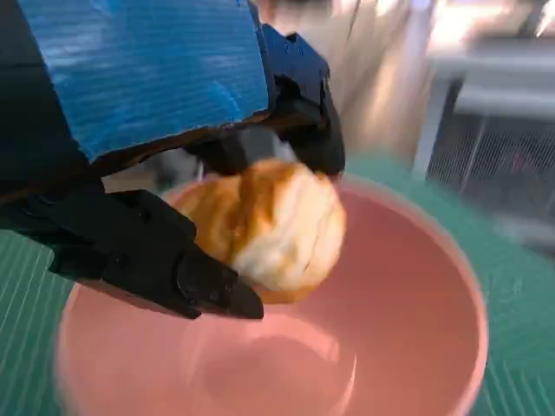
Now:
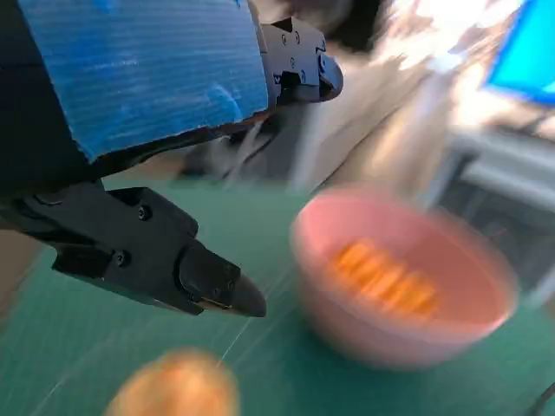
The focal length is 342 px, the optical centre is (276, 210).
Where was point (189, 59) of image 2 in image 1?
on the gripper
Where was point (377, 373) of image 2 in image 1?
out of view
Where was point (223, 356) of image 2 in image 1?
out of view
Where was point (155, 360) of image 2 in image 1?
out of view
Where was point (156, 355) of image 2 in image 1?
out of view
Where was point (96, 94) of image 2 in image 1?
on the gripper
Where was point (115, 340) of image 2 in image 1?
out of view
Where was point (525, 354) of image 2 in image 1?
out of view
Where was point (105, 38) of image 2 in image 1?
on the gripper
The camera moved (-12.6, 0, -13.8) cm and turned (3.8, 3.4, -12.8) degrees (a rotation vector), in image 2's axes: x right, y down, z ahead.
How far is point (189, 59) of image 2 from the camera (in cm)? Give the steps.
In image 1: it moves with the camera, so can't triangulate
Estimated depth ~ 6.2 cm
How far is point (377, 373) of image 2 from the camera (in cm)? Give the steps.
In image 1: out of view, so can't triangulate
Estimated depth ~ 31.6 cm
